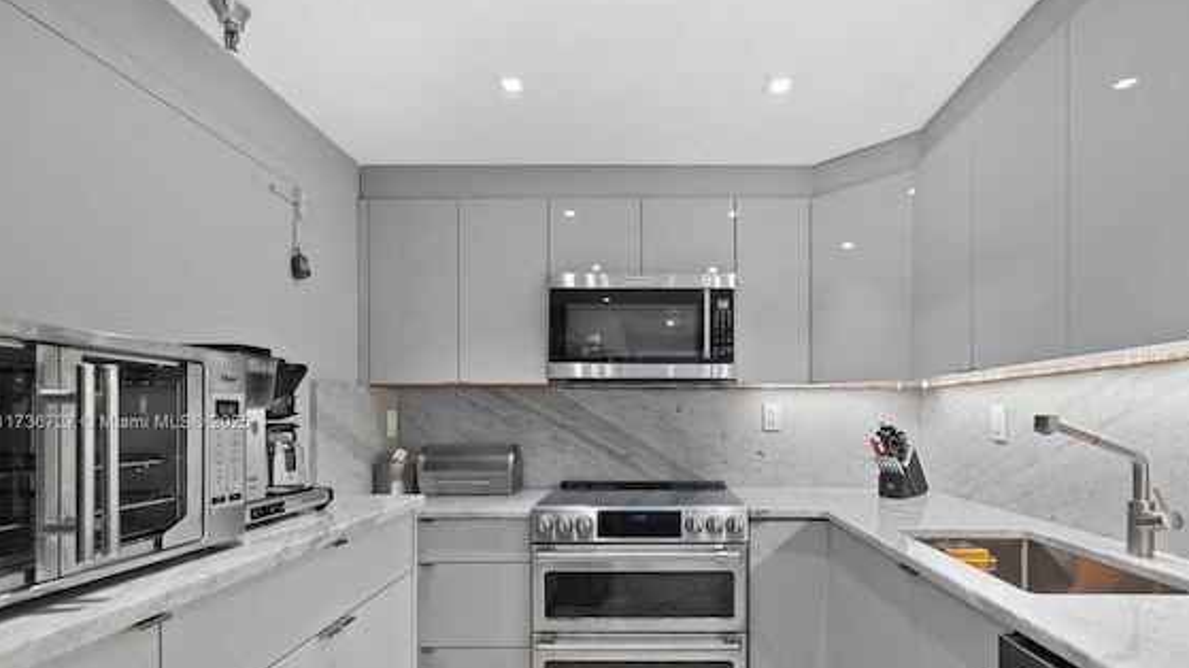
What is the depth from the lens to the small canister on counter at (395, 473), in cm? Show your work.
Edges: (395, 447), (395, 494)
Actual size across the line of sight ≈ 20.1 cm
Size in pixels = 494 − 447 = 47 px
Focal length ≈ 590 px
Depth = focal length × actual size / size in pixels = 590 × 20.1 / 47 = 252.3 cm
